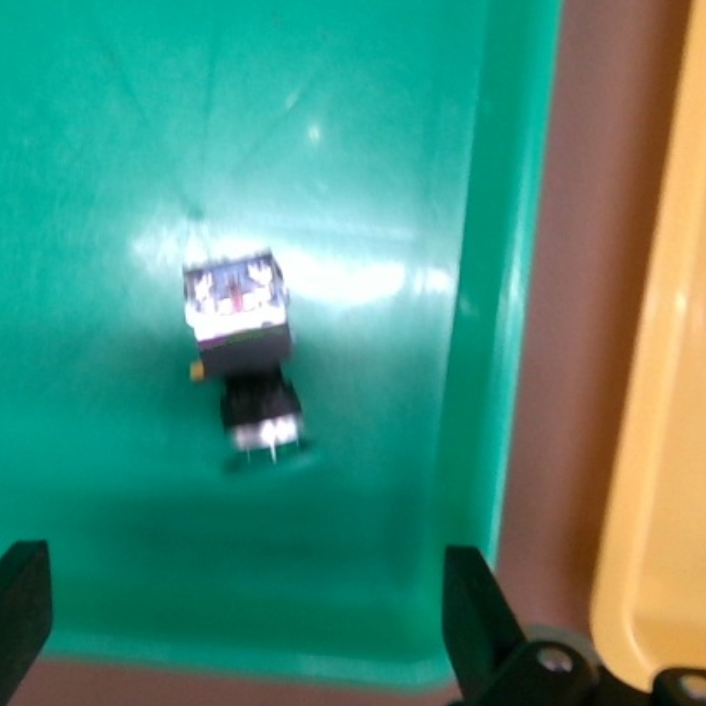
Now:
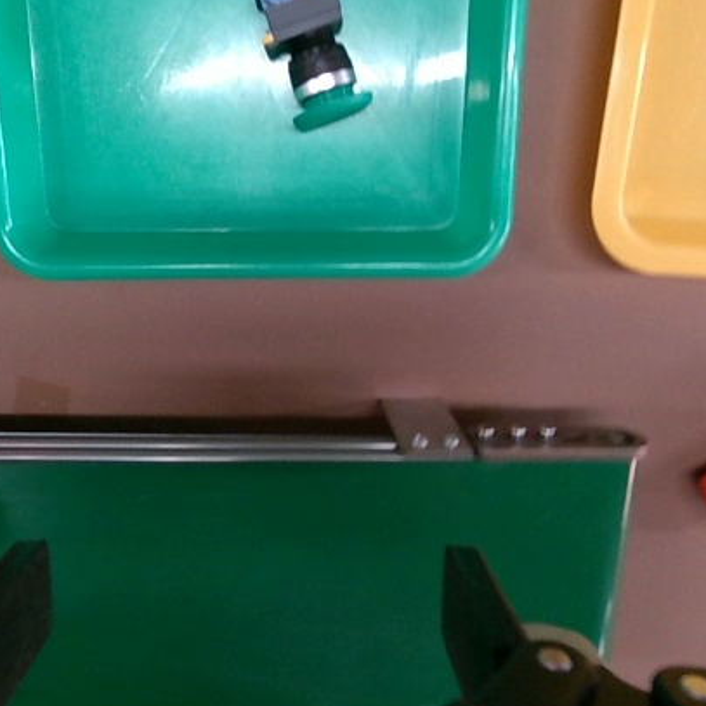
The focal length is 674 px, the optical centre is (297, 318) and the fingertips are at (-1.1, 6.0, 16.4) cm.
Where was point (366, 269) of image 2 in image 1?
[295, 666]
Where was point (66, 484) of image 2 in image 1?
out of view
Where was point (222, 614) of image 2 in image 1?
out of view
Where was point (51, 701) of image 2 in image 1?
out of view
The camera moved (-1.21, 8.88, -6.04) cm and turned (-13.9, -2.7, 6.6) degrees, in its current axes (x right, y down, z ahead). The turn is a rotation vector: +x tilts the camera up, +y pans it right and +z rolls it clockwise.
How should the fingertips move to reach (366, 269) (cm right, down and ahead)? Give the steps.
Same point in image 1: (295, 666)
Lens distortion: small
Without the rotation = (295, 666) rotated by (13.9, 2.7, -6.6) degrees = (353, 476)
Parallax in y = 476 − 269 = 207 px
Pixels from centre = 476 − 318 = 158 px
Depth = (focal length × move down − pixels from centre × move ahead) ÷ parallax = (674 × 8.88 − 158 × (-6.04)) ÷ 207 = (5985.12 − (-954.32)) ÷ 207 = 6939.44 ÷ 207 = 33.5 cm
Right of the camera = (x − centre x) × depth ÷ focal length = (366 − 297) × 33.5 ÷ 674 = 3.4 cm
Down from the camera = (y − centre y) × depth ÷ focal length = (269 − 318) × 33.5 ÷ 674 = -2.4 cm
Offset = (right, down, depth) − fingertips = (3.4, -2.4, 33.5) − (-1.1, 6.0, 16.4) = (4.5, -8.4, 17.1) cm
Between the fingers? no
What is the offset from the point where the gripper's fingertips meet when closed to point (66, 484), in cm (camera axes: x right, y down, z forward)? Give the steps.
Same point in image 1: out of view, so can't triangulate
Estimated depth ≈ 30.6 cm
Right of the camera = (x − centre x) × depth ÷ focal length = (66 − 297) × 30.6 ÷ 674 = -10.5 cm
Down from the camera = (y − centre y) × depth ÷ focal length = (484 − 318) × 30.6 ÷ 674 = 7.5 cm
Offset = (right, down, depth) − fingertips = (-10.5, 7.5, 30.6) − (-1.1, 6.0, 16.4) = (-9.4, 1.5, 14.2) cm
Between the fingers? no
